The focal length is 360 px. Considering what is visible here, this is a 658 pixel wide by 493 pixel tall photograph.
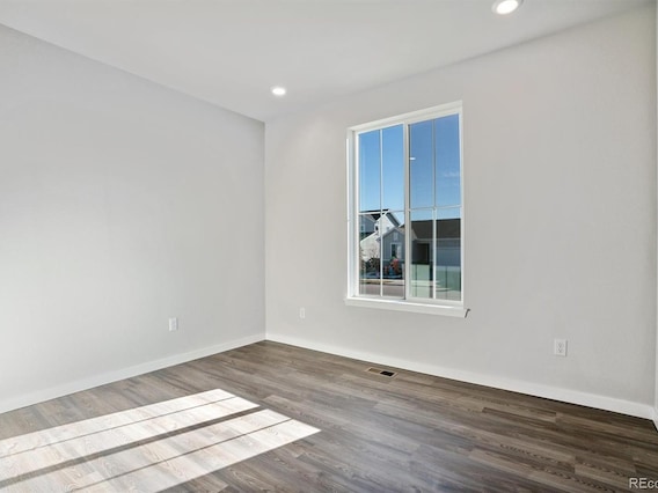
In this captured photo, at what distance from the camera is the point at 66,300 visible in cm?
293

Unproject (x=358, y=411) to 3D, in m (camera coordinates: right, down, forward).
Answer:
(0.21, 1.16, 2.56)

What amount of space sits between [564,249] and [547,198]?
0.40m

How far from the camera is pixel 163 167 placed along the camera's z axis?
3592 mm

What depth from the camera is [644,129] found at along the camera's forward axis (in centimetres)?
236

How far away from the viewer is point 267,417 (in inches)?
98.2

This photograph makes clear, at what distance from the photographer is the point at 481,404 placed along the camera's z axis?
263 centimetres

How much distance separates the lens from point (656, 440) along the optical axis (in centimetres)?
210

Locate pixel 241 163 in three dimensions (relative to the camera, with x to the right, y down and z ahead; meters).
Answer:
(-1.04, -0.99, 4.35)

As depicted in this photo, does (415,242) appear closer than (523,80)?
No

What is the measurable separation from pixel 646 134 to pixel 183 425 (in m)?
3.58

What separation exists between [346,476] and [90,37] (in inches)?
135

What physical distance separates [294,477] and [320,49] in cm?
292

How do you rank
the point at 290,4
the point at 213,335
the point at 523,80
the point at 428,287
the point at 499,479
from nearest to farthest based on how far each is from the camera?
1. the point at 499,479
2. the point at 290,4
3. the point at 523,80
4. the point at 428,287
5. the point at 213,335

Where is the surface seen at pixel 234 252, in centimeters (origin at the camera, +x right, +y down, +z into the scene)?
(-110, 7, 426)

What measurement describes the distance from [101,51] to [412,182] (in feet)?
9.39

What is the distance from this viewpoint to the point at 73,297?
297cm

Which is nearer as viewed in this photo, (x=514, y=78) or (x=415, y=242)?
(x=514, y=78)

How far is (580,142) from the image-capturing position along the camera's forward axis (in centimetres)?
258

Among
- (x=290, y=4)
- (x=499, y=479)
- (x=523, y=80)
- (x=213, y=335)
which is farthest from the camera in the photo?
(x=213, y=335)

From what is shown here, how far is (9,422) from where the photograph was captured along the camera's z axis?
244 cm

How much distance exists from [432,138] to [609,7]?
147 cm
